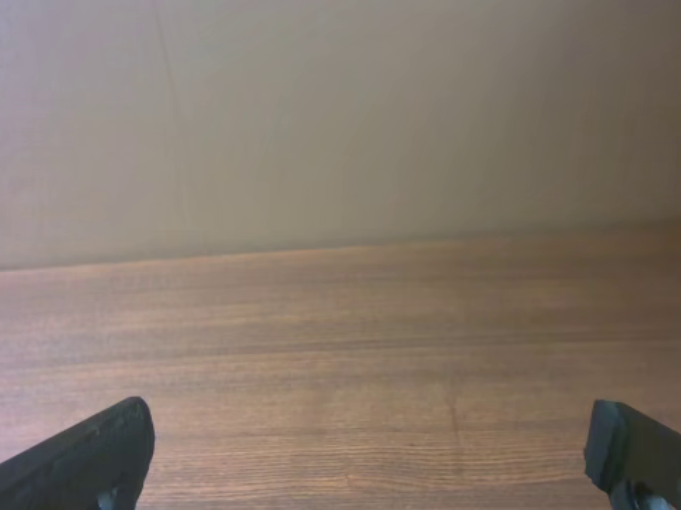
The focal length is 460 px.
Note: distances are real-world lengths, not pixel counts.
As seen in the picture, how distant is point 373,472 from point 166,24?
52.7 centimetres

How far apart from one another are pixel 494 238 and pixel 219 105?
396 millimetres

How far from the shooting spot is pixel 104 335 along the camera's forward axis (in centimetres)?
49.7

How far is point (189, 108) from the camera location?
585 mm

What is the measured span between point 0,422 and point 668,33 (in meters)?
0.789

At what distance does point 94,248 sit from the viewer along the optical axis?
0.673m

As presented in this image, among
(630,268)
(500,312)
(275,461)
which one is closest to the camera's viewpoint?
(275,461)

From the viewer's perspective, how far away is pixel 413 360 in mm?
402

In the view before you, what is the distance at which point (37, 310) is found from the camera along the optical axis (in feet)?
1.838

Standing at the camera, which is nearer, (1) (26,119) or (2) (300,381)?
(2) (300,381)

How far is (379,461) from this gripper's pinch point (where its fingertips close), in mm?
241

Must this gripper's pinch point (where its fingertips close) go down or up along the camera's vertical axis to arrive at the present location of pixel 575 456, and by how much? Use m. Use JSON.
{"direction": "down", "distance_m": 0.099}

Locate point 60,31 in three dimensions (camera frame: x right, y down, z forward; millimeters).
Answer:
(-323, -260, 556)

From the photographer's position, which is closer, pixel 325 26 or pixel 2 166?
pixel 325 26

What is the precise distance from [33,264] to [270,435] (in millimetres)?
531

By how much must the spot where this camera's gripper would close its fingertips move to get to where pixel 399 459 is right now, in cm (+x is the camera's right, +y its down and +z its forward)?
(3.3, 10.4, 21.4)

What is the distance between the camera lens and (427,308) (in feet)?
1.552

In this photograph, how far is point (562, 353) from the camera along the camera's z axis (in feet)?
1.265

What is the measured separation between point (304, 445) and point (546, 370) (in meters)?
0.204

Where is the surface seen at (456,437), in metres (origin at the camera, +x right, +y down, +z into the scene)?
(0.082, 0.129, 0.320)

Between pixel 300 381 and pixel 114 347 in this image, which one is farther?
pixel 114 347

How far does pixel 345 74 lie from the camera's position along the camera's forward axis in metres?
0.557

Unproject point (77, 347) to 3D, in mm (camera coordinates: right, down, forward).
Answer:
(-262, 93, 481)

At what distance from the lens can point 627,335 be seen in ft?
1.301

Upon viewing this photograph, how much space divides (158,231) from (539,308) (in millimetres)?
506

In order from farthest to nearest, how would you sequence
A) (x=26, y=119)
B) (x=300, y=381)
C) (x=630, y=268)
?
1. (x=26, y=119)
2. (x=630, y=268)
3. (x=300, y=381)

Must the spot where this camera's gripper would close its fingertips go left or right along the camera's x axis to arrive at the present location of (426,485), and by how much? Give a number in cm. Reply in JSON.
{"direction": "right", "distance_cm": 4.7}
